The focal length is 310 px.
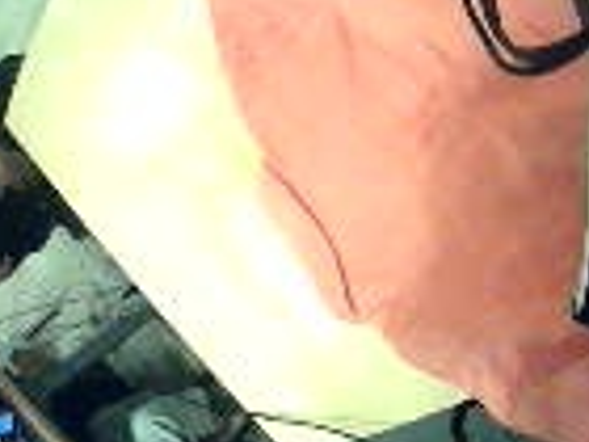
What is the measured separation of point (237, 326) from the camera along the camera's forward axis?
38.3 cm

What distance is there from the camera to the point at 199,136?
0.349 meters

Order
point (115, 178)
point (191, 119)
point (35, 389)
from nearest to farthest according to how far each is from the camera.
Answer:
1. point (191, 119)
2. point (115, 178)
3. point (35, 389)

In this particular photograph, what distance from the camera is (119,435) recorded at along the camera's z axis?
893 mm

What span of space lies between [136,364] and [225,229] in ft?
5.426

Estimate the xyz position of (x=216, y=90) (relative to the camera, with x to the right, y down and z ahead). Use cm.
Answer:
(-7.5, -14.1, 33.5)

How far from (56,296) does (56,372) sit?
1055mm

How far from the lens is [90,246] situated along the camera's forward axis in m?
1.443

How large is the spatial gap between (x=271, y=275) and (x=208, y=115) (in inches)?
7.43

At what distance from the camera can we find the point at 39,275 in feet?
5.353

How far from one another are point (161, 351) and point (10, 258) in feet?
3.103

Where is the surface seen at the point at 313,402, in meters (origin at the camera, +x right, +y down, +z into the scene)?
(0.034, 0.233, 0.371)

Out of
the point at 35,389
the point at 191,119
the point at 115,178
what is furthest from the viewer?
the point at 35,389

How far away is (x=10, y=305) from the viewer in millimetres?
1841

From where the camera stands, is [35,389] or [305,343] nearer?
[305,343]

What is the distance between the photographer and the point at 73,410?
1250 millimetres

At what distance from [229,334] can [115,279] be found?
132.6 centimetres

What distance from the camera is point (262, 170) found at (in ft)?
1.039

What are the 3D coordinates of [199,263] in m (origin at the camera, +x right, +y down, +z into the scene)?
(-0.116, 0.048, 0.381)

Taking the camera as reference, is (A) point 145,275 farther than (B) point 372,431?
Yes

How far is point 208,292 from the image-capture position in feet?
1.268

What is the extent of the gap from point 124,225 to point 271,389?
310 millimetres

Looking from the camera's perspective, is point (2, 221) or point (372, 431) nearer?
point (372, 431)
